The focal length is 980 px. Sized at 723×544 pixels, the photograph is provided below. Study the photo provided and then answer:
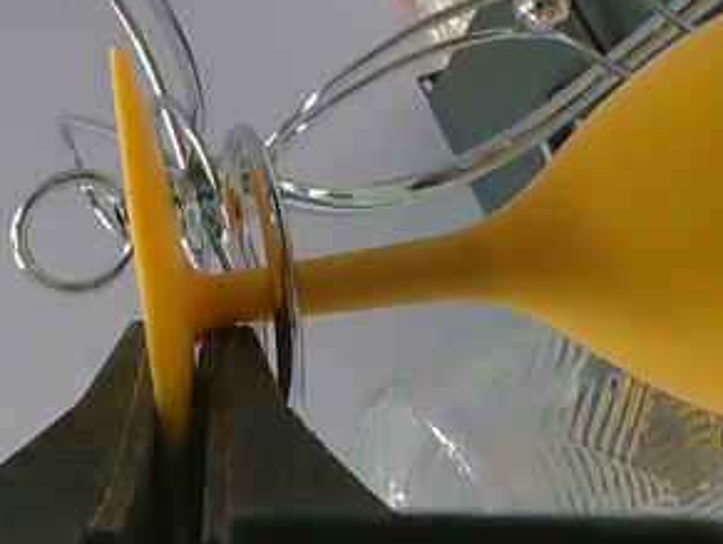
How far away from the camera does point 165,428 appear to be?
0.348 feet

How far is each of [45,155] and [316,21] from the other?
0.821ft

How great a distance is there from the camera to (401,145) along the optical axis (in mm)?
777

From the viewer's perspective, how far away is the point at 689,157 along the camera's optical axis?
139 mm

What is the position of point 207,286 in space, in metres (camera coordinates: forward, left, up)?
(0.135, 0.022, -0.002)

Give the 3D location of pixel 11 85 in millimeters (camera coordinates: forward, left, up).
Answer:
(728, 273, 145)

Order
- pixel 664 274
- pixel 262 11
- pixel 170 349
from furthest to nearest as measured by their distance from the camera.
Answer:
pixel 262 11
pixel 664 274
pixel 170 349

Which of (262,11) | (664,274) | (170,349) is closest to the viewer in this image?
(170,349)

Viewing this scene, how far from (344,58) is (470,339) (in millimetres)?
250

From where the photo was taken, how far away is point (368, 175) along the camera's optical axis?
2.499ft

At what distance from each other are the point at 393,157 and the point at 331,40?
115mm

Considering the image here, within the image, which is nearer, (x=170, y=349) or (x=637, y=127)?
(x=170, y=349)

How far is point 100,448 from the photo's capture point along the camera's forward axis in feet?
0.300

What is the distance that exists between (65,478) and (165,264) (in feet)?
0.129

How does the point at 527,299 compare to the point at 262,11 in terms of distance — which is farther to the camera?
the point at 262,11

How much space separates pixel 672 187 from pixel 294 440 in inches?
2.81

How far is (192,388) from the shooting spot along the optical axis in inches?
4.71

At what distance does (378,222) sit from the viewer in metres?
0.751

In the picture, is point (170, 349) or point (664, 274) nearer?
point (170, 349)

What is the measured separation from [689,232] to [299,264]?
0.053 m

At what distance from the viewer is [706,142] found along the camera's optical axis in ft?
0.455

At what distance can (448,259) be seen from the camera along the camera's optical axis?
0.147 meters

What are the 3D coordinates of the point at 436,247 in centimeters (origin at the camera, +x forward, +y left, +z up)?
(14.7, -1.1, 0.4)
